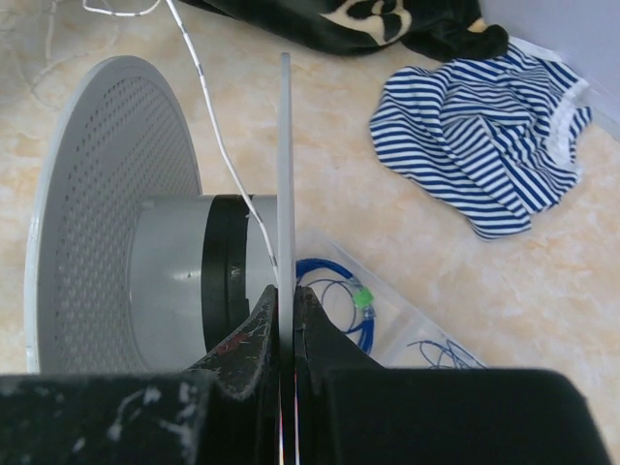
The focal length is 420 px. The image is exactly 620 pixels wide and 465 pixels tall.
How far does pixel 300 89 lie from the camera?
0.518 m

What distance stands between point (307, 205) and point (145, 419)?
456 millimetres

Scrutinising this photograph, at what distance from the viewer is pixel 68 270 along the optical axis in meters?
0.117

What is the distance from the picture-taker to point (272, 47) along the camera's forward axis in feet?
1.738

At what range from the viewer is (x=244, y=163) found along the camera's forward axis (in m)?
0.496

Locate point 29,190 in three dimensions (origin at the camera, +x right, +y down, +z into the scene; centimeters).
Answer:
(-33.1, -5.0, 48.6)

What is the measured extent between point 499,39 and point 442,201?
204 millimetres

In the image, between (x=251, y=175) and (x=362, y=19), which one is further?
(x=251, y=175)

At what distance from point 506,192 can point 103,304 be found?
16.50 inches

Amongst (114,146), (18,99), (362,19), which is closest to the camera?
(114,146)

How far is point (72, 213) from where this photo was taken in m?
0.120

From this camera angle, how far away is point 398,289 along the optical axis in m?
0.465

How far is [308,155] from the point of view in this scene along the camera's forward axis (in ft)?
1.636

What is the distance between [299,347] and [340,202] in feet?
1.317

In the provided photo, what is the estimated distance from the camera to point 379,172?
49.5 centimetres

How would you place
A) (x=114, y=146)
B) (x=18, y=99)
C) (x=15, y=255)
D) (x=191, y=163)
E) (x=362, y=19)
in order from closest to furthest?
(x=114, y=146) < (x=191, y=163) < (x=362, y=19) < (x=15, y=255) < (x=18, y=99)

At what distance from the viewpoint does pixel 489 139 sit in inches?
17.67

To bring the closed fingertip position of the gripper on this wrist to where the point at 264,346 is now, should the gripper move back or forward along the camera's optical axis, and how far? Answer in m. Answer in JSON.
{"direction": "back", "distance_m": 0.059}

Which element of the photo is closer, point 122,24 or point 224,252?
point 224,252

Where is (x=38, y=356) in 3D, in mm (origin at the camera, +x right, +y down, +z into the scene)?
(-68, 31, 103)

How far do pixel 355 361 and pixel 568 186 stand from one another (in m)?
0.467

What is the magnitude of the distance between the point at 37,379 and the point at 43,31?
654 mm

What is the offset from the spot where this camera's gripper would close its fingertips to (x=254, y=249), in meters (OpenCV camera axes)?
(-0.016, -0.015, 0.014)

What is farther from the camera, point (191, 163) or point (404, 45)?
point (404, 45)

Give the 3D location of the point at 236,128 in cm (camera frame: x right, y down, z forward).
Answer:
(-8.8, -12.6, 50.6)

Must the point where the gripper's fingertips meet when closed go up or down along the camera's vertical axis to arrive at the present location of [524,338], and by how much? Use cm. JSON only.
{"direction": "down", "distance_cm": 9.4}

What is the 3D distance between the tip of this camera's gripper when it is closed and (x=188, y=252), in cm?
4.5
